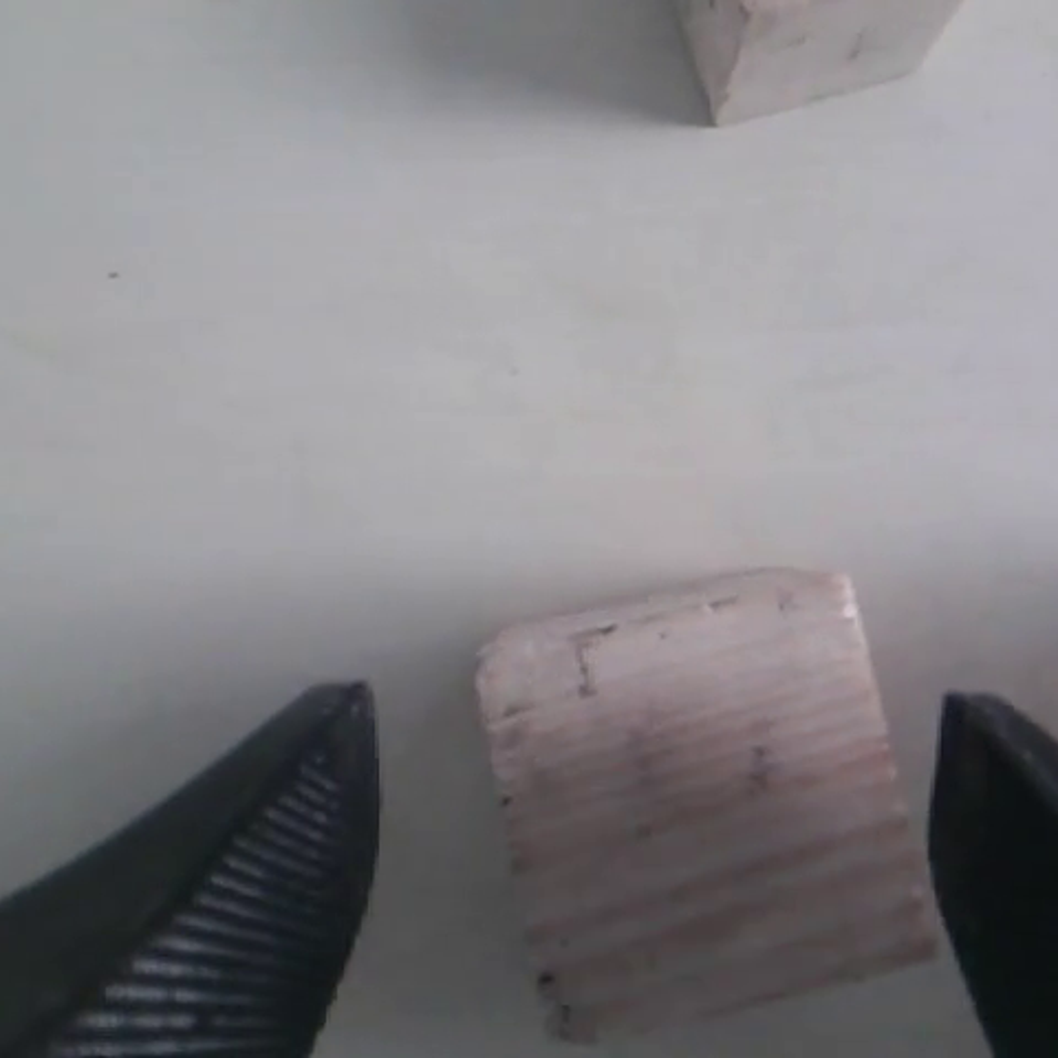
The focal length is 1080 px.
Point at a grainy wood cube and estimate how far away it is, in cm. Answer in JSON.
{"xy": [708, 794], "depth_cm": 13.7}
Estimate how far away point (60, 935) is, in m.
0.07
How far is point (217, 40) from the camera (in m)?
0.19
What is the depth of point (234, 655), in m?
0.18
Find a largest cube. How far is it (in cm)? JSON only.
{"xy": [814, 45], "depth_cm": 17.1}
